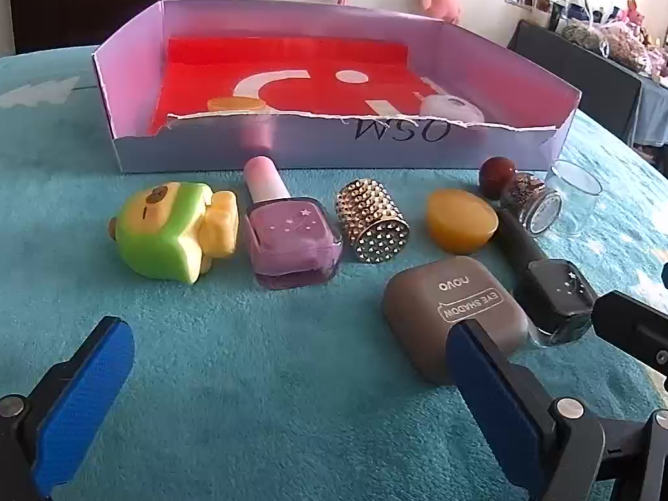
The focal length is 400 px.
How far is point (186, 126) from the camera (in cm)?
18.7
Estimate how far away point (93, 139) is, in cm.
24.2
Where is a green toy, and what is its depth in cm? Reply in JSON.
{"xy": [168, 228], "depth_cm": 13.6}
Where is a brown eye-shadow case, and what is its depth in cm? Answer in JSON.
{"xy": [434, 301], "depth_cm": 13.1}
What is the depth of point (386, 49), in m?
0.399
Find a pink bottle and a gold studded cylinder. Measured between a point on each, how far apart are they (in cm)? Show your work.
Pink bottle: pixel (285, 232), depth ≈ 15.6 cm
Gold studded cylinder: pixel (372, 222), depth ≈ 16.3 cm
Difference in the image plane ≈ 3.6 cm
Depth difference = 16.3 - 15.6 = 0.7 cm
Straight-line distance = √(difference in the image plane² + depth difference²) = √(3.6² + 0.7²) = 3.7 cm
